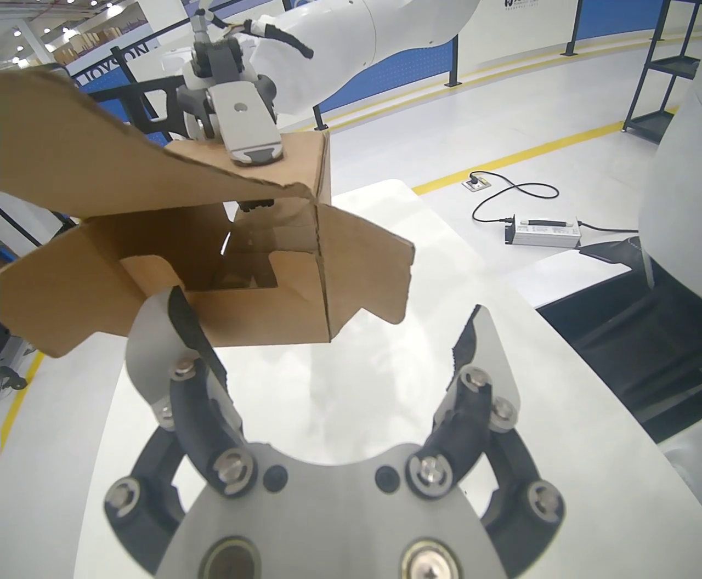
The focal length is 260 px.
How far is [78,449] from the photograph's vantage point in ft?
3.33

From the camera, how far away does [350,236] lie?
0.276 feet

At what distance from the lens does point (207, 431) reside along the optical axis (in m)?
0.07

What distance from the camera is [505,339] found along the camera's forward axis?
308mm

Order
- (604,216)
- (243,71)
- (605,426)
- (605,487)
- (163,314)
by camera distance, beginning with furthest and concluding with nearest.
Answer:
(604,216), (605,426), (605,487), (243,71), (163,314)

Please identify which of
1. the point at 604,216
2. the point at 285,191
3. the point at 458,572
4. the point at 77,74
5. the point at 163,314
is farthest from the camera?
the point at 77,74

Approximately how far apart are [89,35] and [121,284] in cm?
462.0

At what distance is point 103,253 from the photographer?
86 millimetres

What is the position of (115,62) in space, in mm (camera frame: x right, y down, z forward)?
(-1823, -1923, 1945)

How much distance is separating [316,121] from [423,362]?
9.719 feet

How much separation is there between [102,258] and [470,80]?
3.70m

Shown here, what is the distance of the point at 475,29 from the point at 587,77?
1.15m

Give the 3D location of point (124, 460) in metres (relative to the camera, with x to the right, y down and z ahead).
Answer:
(-0.263, 0.207, 0.306)

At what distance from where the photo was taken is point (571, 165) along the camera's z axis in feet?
4.63

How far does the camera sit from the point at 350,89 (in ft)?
8.40

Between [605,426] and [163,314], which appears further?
[605,426]

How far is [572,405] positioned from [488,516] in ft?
0.90

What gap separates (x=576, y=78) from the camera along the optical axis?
6.925 feet

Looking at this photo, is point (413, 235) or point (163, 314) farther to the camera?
point (413, 235)

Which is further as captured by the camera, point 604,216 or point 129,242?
point 604,216

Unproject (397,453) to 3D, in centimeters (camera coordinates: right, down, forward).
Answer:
(1.5, 3.7, 6.0)

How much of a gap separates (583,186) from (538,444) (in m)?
1.68

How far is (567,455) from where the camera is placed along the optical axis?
221 mm
